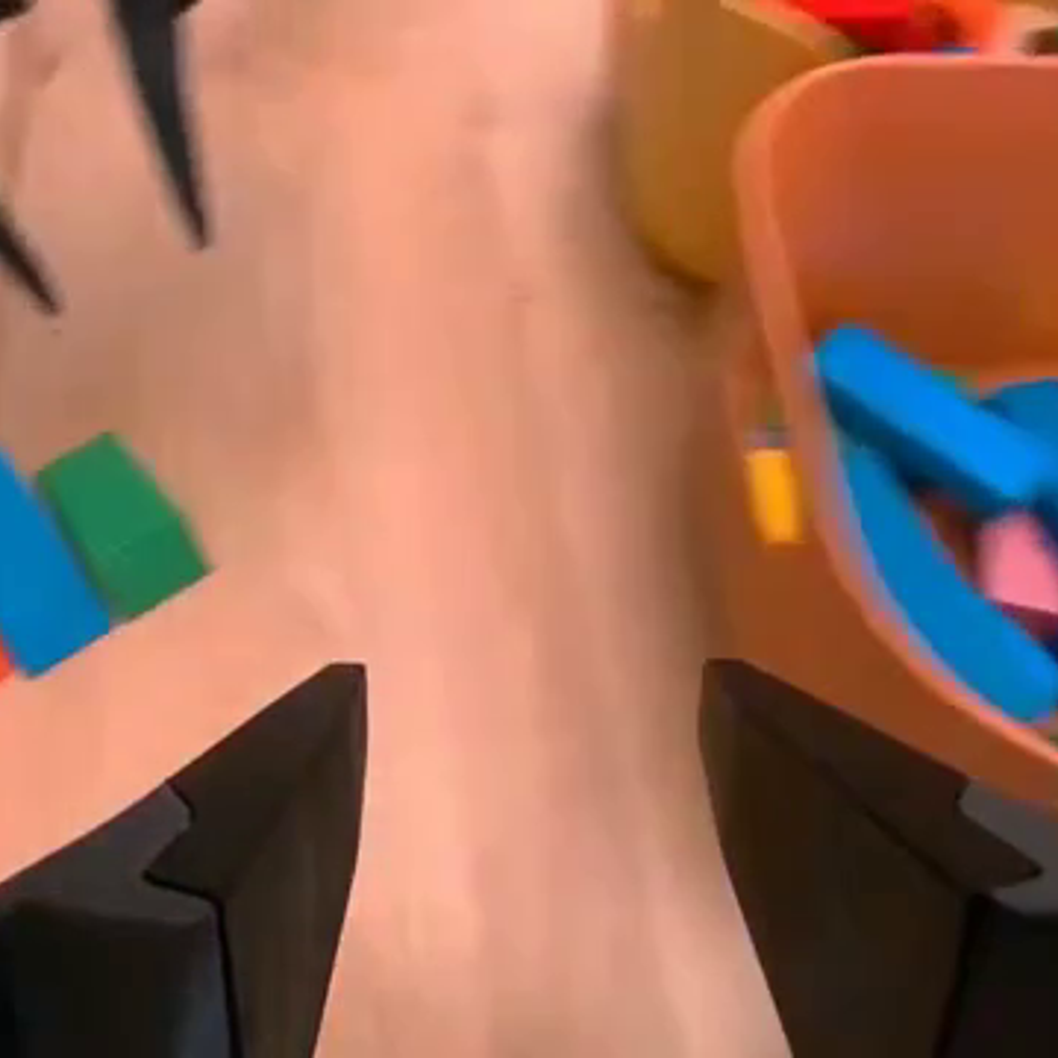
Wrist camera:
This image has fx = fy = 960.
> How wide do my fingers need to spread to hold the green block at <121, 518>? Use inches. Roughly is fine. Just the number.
1
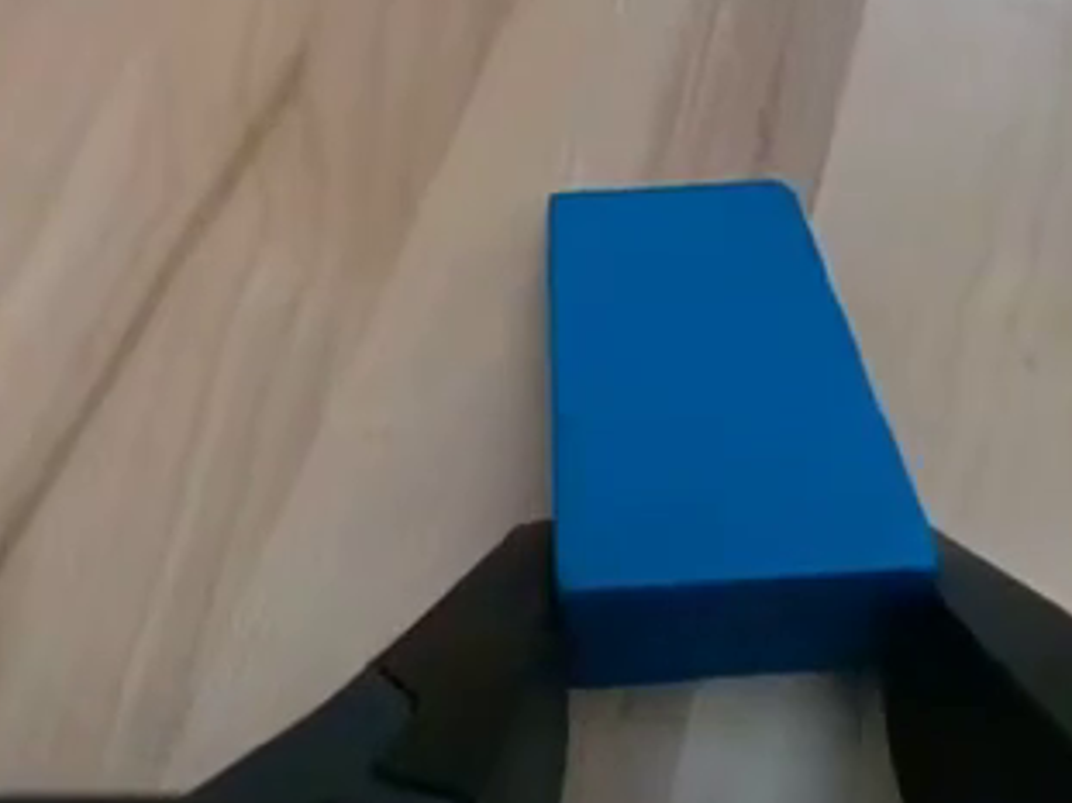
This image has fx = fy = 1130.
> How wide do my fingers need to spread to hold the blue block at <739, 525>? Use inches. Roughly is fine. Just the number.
1
